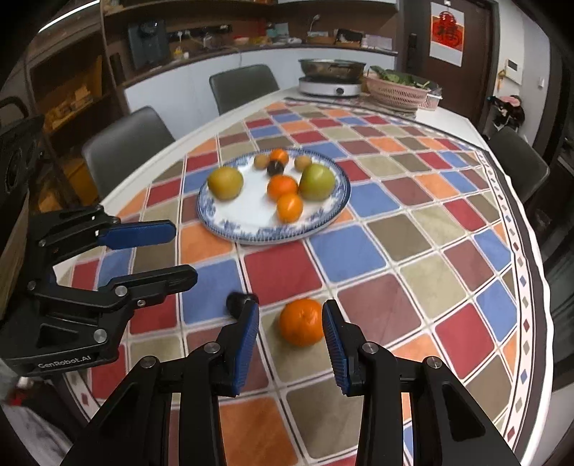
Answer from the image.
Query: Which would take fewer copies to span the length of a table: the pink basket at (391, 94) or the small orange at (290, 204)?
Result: the pink basket
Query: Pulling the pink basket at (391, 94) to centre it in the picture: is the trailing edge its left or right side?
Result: right
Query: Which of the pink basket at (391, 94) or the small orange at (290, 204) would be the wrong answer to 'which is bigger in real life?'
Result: the small orange
